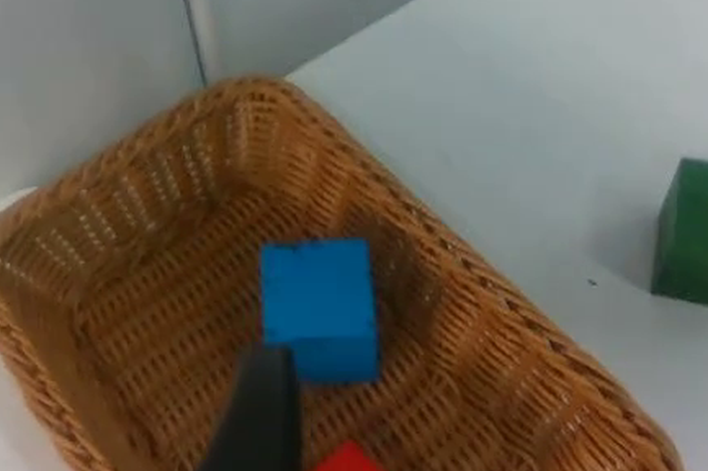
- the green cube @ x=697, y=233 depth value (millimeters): 458
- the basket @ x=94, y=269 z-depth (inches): 20.8
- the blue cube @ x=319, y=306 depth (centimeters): 44.8
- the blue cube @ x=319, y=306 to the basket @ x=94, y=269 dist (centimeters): 13.7
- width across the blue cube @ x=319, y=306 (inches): 2.0
